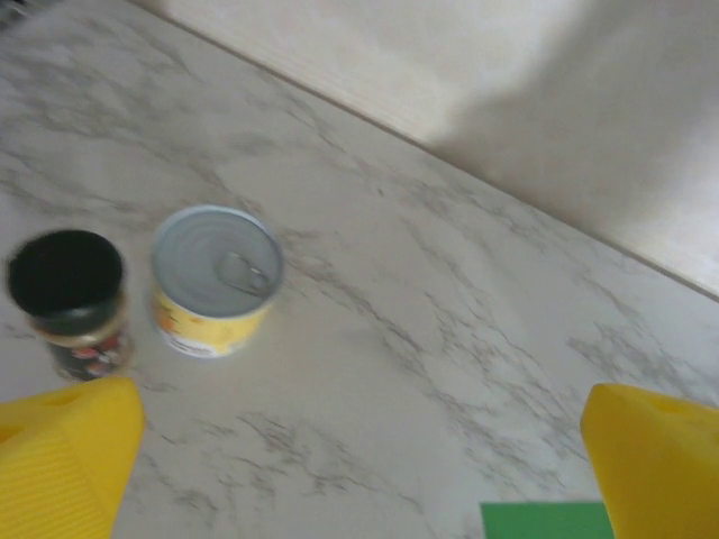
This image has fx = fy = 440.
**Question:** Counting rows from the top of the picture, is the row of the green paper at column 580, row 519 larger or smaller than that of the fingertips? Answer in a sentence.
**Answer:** The row number is larger for the green paper at column 580, row 519.

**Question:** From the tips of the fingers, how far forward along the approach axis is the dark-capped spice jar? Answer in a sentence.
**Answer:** The approach depth from the fingertips to the dark-capped spice jar is about 7.7 centimetres.

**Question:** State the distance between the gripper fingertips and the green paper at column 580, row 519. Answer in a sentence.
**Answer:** Measured at the fingertips, my distance to the green paper is 32.4 centimetres.

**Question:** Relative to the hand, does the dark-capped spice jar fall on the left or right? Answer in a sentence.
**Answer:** In this image, the dark-capped spice jar sits on the gripper's left.

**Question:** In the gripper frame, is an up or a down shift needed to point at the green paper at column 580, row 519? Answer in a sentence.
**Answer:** To aim directly at the green paper at column 580, row 519, the end effector must shift, in its own frame, down.

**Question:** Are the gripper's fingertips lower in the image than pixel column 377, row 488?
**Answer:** No.

